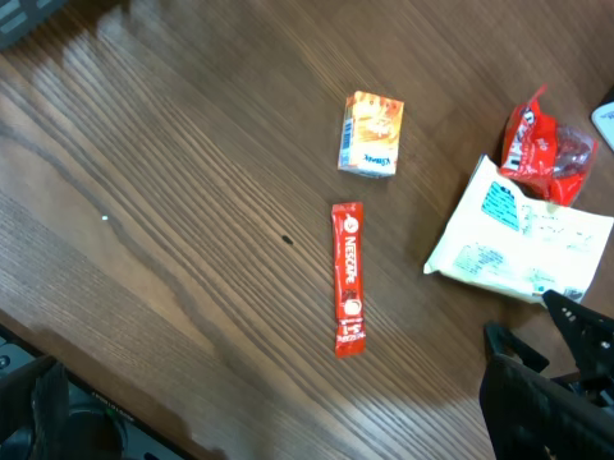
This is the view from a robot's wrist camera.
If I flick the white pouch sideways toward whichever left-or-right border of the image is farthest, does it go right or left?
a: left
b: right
a

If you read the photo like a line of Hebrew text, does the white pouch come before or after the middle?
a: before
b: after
a

